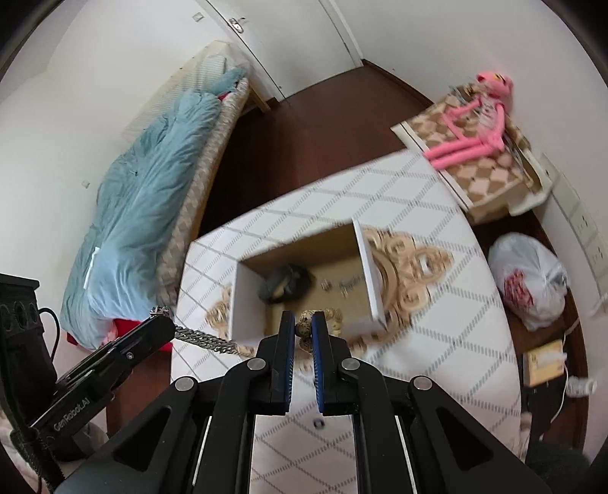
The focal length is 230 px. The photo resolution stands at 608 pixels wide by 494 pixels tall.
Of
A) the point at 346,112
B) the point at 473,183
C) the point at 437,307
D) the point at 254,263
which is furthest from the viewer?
the point at 346,112

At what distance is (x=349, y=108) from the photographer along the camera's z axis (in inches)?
53.34

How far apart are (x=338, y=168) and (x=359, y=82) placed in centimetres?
111.5

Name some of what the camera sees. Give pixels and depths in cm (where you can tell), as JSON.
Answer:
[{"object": "plastic bag", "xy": [532, 281]}, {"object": "black band", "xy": [285, 287]}, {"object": "tan bead bracelet", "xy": [304, 328]}, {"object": "pink plush", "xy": [475, 129], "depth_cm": 53.7}, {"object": "blue blanket", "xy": [152, 182], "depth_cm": 67.7}, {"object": "white table", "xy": [437, 342], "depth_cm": 22.3}]

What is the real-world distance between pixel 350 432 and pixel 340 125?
1.503m

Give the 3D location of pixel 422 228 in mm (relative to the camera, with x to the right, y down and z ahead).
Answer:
(167, -42, 293)

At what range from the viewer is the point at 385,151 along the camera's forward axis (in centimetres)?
102.1

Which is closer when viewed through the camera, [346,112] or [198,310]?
[198,310]

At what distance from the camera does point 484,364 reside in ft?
0.594

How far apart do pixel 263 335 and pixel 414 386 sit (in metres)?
0.289

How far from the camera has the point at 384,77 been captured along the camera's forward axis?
1.385m

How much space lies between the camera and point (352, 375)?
73mm

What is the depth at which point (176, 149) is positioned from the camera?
768 mm

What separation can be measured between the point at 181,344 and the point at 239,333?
230 mm

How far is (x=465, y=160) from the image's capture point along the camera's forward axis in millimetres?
528

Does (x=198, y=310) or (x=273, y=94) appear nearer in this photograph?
(x=198, y=310)

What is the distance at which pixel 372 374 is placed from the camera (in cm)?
7.4

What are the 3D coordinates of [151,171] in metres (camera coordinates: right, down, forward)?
(-0.592, -0.342, 0.737)
